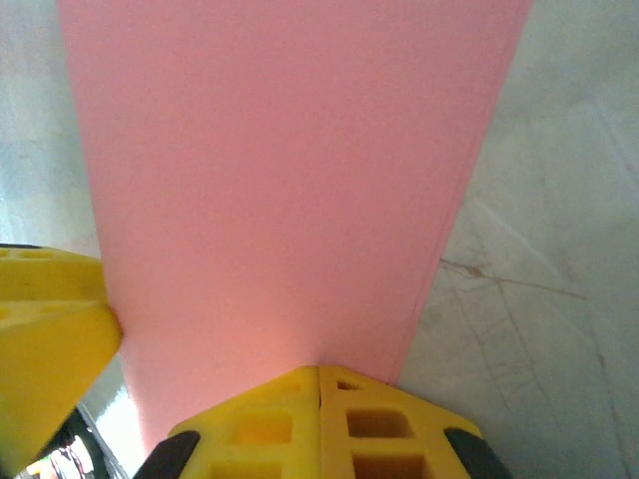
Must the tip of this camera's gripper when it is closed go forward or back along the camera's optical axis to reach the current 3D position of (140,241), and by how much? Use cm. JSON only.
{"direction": "forward", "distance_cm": 4.5}

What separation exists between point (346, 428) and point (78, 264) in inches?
4.89

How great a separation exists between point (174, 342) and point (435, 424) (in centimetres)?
10.1

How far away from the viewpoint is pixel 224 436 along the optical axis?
0.204 feet

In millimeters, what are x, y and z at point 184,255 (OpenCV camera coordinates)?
(-39, 4, 117)

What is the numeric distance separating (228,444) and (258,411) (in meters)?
0.011

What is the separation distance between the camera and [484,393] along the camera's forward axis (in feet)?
0.204

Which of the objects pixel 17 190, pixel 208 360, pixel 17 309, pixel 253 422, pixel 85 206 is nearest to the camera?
pixel 253 422

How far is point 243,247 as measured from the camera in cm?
9.4

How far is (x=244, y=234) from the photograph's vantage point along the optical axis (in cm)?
9.3

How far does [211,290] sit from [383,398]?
0.189ft

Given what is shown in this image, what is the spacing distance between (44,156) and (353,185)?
19.2 centimetres

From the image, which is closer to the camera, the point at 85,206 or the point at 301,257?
the point at 301,257

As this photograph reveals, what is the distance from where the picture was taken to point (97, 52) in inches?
4.77

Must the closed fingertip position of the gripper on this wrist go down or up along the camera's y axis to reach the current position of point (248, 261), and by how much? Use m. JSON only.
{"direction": "up", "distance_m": 0.030}

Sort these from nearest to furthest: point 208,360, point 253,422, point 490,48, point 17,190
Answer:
1. point 490,48
2. point 253,422
3. point 208,360
4. point 17,190

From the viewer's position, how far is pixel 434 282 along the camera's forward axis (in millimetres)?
63

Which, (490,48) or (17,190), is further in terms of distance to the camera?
(17,190)

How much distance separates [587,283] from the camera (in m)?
0.048

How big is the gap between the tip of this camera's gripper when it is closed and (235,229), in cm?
4.3

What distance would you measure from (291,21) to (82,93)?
0.354 ft

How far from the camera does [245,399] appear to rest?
0.074m

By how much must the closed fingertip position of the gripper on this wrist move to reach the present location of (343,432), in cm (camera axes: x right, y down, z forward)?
(0.3, -0.4, -3.0)

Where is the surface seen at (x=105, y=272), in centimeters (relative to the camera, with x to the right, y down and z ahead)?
(-8.4, 1.3, 15.6)

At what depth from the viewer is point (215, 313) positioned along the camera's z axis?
0.111m

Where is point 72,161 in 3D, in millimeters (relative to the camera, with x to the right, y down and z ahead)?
(-103, -34, 165)

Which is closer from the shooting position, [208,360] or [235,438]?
[235,438]
